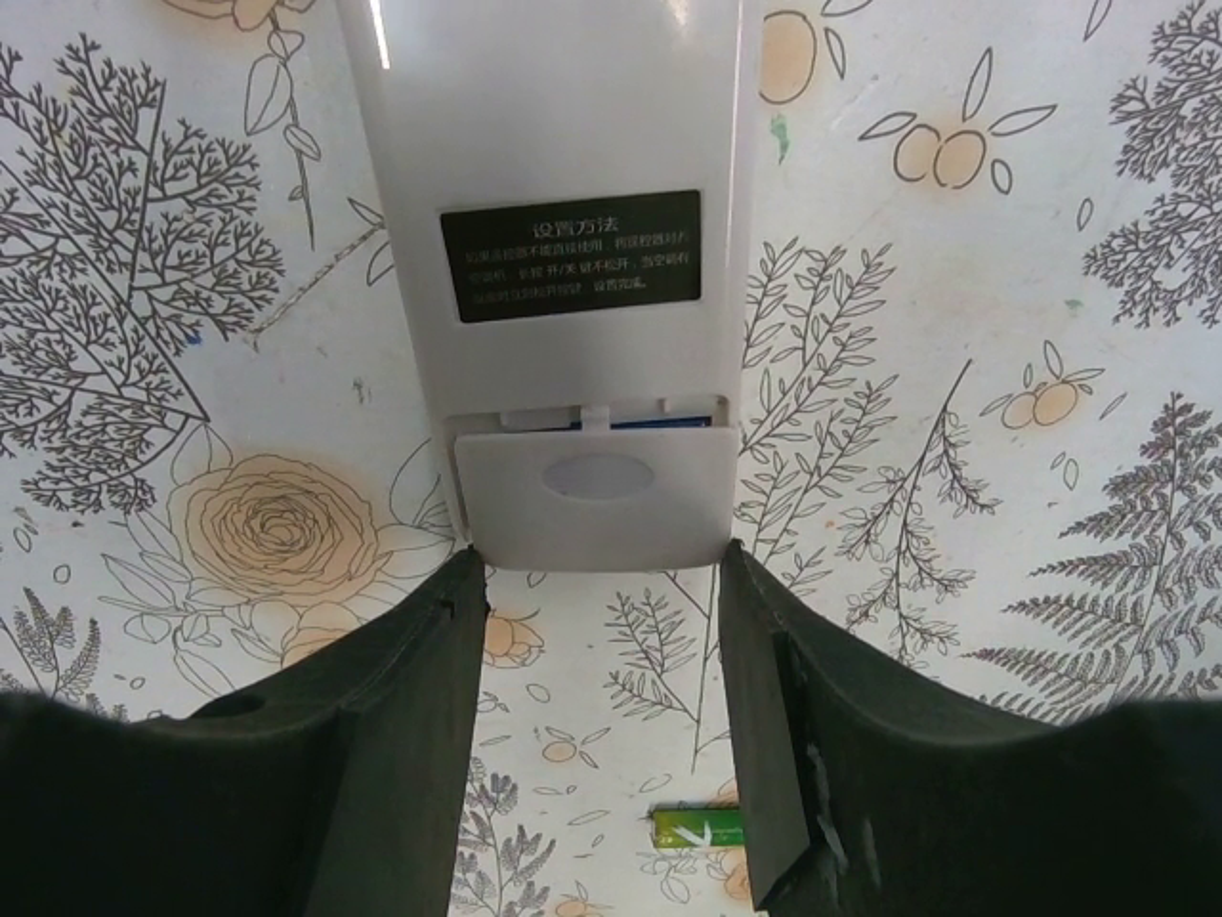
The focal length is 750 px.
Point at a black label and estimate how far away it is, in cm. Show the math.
Pixel: (613, 253)
Edge pixels: (451, 268), (700, 245)
Size in pixels = √((700 - 451)² + (268 - 245)²) = 250 px
Physical size ≈ 3.7 cm
Distance from the camera = focal length · physical size / size in pixels = 750 · 3.7 / 250 = 11.1 cm
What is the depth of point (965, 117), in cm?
12.3
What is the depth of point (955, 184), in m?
0.129
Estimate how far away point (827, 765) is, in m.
0.072
